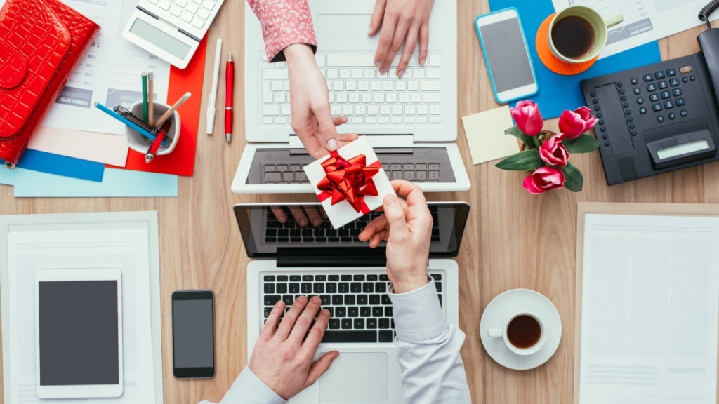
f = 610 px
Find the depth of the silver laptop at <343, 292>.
92.4 cm, roughly.
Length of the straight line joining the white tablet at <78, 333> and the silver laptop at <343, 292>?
Close to 41.3 cm.
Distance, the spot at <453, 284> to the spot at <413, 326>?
Somewhere around 14.8 cm.
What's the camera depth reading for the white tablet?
93.6 cm from the camera.
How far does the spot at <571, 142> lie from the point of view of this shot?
85.6 cm or so.
